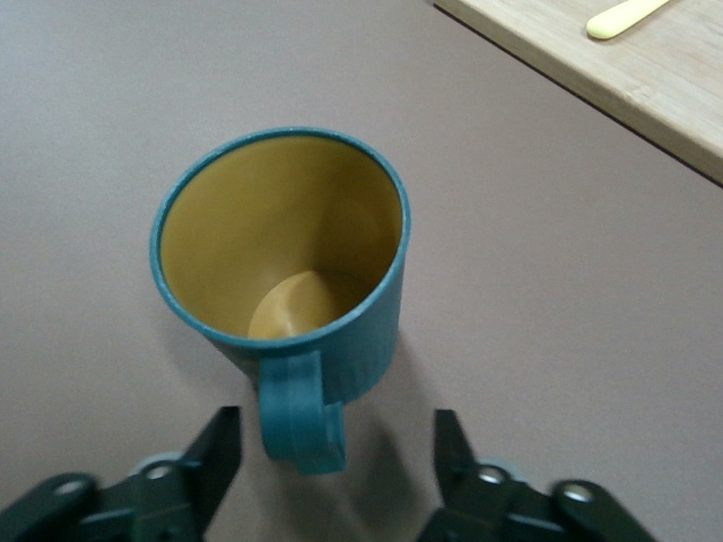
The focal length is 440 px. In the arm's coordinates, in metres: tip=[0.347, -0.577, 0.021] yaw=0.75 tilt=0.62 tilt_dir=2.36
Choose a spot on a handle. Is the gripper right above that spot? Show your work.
Handle: pixel (299, 419)
Going straight down, the gripper lands at: (337, 441)
Error right in the picture ≈ -0.005 m
Error up in the picture ≈ -0.004 m
Picture right, in the arm's axes = (cos(yaw), sin(yaw)) = (cos(0.75), sin(0.75)) = (0.732, 0.682)
Picture up, in the arm's axes = (-sin(yaw), cos(yaw)) = (-0.682, 0.732)
Move = error right × picture right + error up × picture up = -0.005 × (0.732, 0.682) + (-0.004) × (-0.682, 0.732) = (-0.001, -0.006) m
Target = tip + move = (0.347, -0.577) + (-0.001, -0.006) = (0.346, -0.583) m
Distance to move = √((-0.001)² + (-0.006)²) = 0.006 m
Lined up (within 0.02 m)? 0.006 < 0.02, so yes
